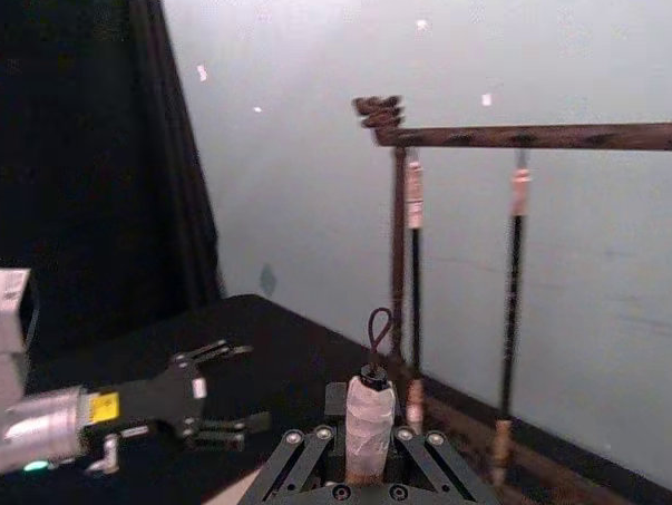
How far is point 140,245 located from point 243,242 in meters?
0.22

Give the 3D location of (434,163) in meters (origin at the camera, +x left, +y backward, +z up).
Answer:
(-0.115, -0.515, 0.105)

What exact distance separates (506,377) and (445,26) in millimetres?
354

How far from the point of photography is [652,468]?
1.364 ft

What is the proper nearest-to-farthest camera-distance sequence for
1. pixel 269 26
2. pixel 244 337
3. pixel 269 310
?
pixel 269 26, pixel 244 337, pixel 269 310

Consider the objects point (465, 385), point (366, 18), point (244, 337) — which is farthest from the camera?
point (244, 337)

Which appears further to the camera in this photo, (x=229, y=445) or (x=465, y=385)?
(x=465, y=385)

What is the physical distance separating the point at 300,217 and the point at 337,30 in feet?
0.97

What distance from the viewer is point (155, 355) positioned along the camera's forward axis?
73.2 centimetres

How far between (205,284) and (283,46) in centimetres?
57.2

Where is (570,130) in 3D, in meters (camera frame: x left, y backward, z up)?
(-0.130, -0.242, 0.068)

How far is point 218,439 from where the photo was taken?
14.42 inches

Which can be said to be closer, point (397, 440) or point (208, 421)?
point (397, 440)

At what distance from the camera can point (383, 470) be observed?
5.13 inches

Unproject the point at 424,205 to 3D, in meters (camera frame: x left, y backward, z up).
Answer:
(-0.109, -0.543, 0.058)

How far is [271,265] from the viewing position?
85.8 cm

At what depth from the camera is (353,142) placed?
601 millimetres

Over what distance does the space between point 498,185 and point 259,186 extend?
47.4 cm

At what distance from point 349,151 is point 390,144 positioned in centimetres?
27.3

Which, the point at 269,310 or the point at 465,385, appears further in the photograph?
the point at 269,310

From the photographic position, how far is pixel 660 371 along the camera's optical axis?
1.276ft

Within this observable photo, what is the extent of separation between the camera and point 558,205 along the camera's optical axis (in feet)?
1.37

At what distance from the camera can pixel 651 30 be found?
1.080ft
